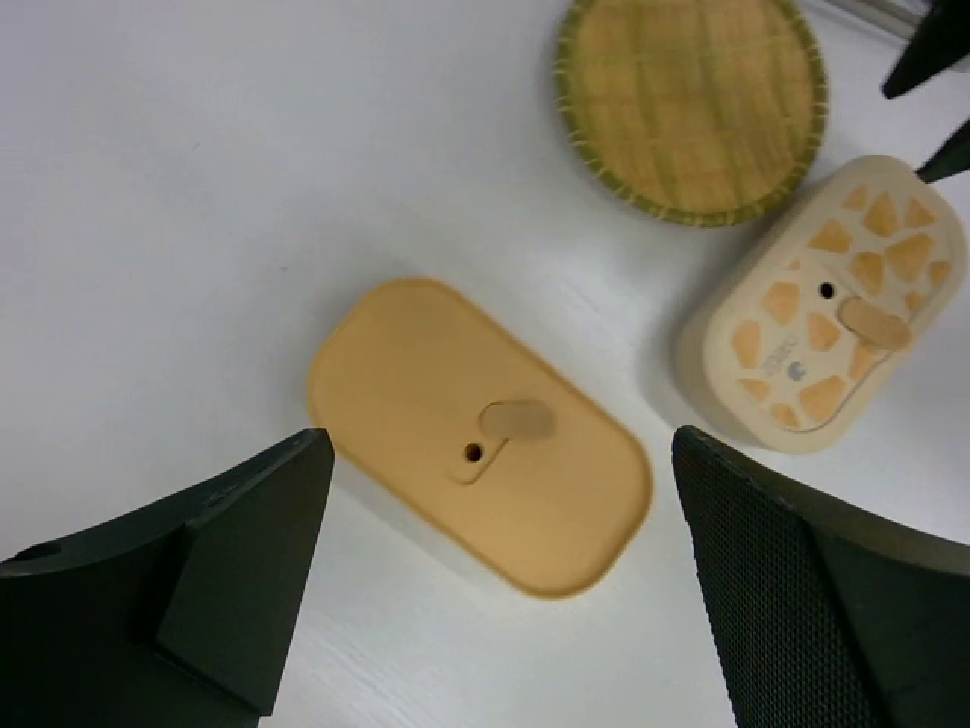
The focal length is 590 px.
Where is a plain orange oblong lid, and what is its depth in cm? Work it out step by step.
Position in the image: (537, 481)
Endpoints: (340, 326), (623, 548)
Apparent span = sqrt((623 - 340)^2 + (548 - 326)^2) = 360 px
Actual span: about 18.6 cm
Depth = focal length * actual span / apparent span = 590 * 18.6 / 360 = 30.5 cm
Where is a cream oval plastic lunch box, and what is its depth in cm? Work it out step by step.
Position in the image: (796, 342)
Endpoints: (719, 428), (934, 191)
Apparent span = sqrt((934 - 719)^2 + (428 - 191)^2) = 320 px
Actual span: about 19.0 cm
Depth = focal length * actual span / apparent span = 590 * 19.0 / 320 = 35.0 cm
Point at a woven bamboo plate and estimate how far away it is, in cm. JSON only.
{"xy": [691, 102], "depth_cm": 37.6}
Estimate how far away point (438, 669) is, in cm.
34.0
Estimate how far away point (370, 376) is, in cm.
29.9
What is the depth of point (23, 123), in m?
0.325
